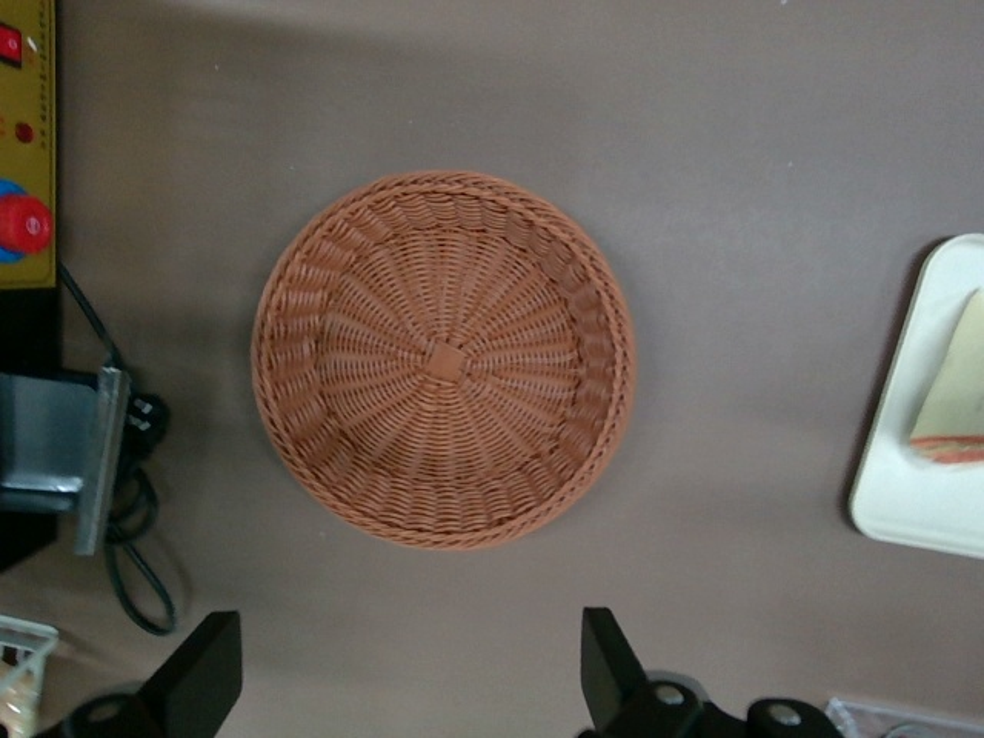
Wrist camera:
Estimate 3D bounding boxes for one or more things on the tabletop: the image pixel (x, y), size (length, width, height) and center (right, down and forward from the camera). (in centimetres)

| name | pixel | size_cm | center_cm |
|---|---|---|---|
| brown wicker basket | [442, 359] | [28.3, 28.1, 6.1] | [-3.4, -0.4, 48.2] |

